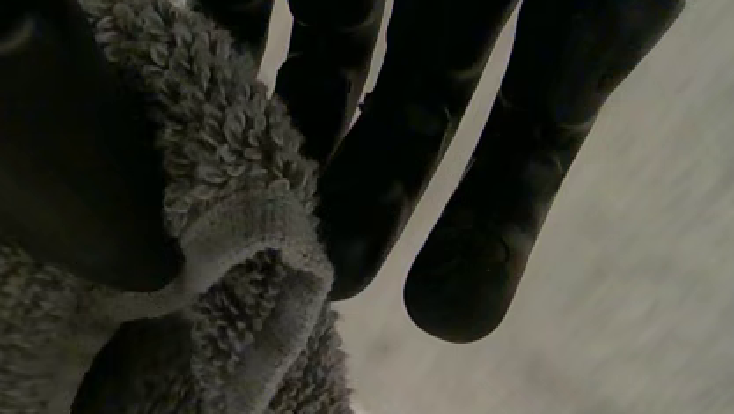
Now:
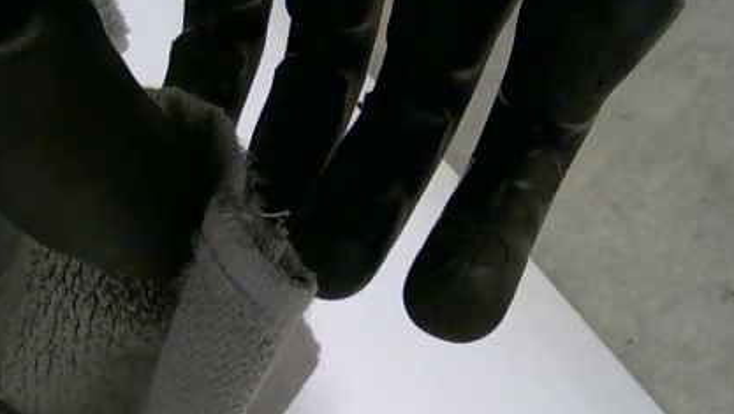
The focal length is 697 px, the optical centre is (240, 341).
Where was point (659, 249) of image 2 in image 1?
out of view
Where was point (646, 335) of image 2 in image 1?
out of view
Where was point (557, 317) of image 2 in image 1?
out of view
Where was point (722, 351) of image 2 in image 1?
out of view
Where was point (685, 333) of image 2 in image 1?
out of view
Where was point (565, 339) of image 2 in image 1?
out of view
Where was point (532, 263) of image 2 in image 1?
out of view
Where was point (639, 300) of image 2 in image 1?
out of view
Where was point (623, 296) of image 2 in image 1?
out of view
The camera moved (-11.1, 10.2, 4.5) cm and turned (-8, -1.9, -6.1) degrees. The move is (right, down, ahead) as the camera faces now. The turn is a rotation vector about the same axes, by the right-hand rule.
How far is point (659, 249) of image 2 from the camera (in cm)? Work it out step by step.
Match in image 1: out of view, so can't triangulate
Depth by eye ≈ 61.0 cm
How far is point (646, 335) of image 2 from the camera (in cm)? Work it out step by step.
Match in image 1: out of view, so can't triangulate
Depth by eye ≈ 63.2 cm
